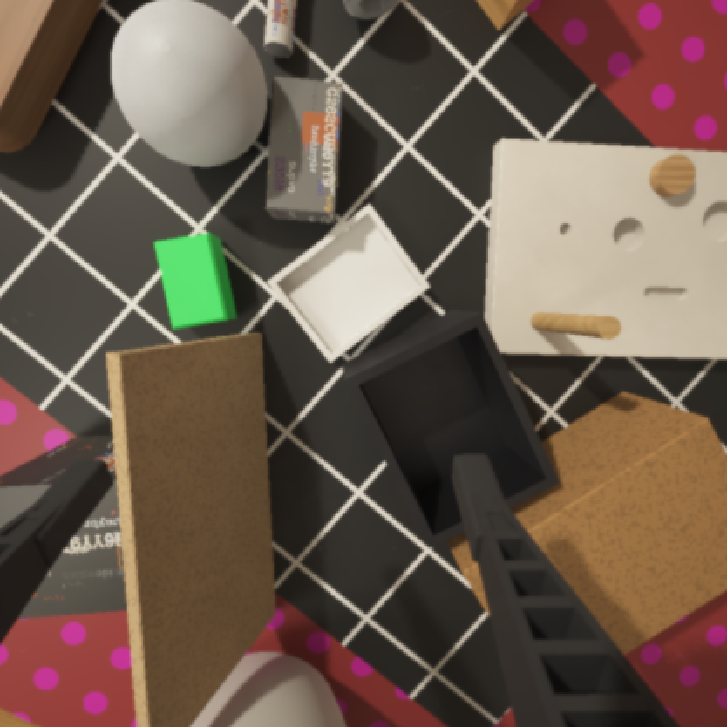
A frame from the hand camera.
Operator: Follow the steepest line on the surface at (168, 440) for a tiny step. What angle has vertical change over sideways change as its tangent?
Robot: 66°
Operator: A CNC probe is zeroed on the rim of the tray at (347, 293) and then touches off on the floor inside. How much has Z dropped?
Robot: 0.8 cm
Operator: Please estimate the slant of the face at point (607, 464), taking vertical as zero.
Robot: 0°
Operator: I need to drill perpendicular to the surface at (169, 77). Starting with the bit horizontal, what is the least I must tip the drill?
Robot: 70°
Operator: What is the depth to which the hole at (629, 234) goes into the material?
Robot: 0.9 cm
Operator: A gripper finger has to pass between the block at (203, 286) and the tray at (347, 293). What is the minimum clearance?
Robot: 2.2 cm
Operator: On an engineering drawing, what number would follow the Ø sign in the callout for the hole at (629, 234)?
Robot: 1.9 cm
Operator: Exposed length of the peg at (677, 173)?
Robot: 0.7 cm
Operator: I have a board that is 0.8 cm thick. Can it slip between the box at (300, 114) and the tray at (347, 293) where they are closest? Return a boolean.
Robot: false
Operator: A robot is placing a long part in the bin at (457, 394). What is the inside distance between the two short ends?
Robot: 8.1 cm
